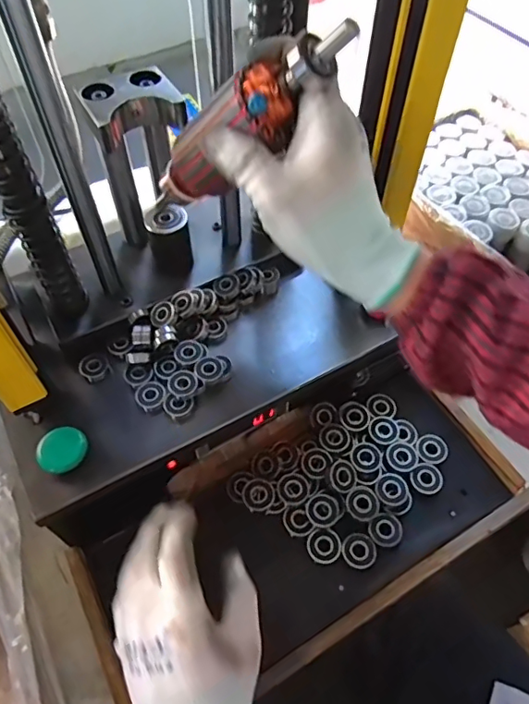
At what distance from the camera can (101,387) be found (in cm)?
46.3

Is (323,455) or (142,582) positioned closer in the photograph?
(142,582)

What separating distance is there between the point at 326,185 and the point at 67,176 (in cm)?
20.3

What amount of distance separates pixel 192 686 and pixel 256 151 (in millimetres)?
328

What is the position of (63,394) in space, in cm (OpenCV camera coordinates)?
(-17.7, 3.7, 45.4)

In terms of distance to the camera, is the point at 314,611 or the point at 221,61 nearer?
the point at 221,61

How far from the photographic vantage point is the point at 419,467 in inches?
20.26

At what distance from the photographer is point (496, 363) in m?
0.299

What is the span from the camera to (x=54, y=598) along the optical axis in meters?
0.458

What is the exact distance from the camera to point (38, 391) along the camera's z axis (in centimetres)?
36.6

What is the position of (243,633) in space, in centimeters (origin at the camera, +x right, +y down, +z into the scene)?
(-1.4, 19.5, 35.7)

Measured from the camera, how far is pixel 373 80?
37.1 centimetres

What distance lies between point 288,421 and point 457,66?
0.633 metres

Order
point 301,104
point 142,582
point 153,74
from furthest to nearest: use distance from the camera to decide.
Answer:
point 153,74
point 142,582
point 301,104

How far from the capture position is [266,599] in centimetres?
50.3

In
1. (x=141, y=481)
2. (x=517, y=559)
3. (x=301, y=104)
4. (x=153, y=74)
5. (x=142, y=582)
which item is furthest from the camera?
(x=517, y=559)

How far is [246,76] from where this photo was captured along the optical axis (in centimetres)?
30.6

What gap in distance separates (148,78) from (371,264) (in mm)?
255

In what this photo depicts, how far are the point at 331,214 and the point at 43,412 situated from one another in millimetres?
300

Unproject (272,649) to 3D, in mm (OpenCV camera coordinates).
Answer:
(7, 276, 480)

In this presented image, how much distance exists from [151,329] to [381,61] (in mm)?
278

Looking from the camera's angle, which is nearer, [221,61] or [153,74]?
[221,61]

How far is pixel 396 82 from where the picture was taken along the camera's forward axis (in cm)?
35.1
